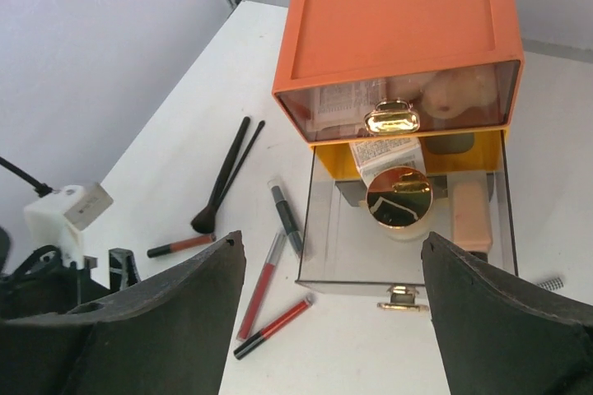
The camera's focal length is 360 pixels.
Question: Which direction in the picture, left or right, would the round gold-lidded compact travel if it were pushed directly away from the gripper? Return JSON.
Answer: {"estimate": "right"}

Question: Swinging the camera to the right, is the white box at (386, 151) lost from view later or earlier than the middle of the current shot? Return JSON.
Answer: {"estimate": "later"}

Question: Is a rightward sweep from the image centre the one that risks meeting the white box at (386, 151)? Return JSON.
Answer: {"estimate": "yes"}

